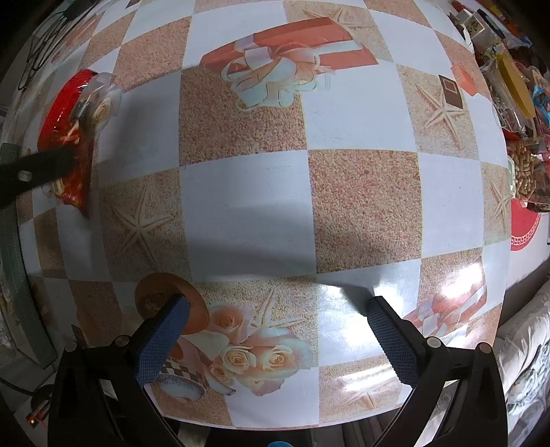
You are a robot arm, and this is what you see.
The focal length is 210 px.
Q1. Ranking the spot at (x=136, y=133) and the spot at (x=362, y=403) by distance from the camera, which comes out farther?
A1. The spot at (x=362, y=403), by depth.

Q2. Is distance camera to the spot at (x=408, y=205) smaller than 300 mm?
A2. Yes

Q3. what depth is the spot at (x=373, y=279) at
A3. It's about 129 mm away.

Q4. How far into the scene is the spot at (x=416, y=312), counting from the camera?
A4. Around 133 mm.

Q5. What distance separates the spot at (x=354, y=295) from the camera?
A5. Estimated at 131 mm.

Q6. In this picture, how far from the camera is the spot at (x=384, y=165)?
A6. It's roughly 119 mm from the lens.

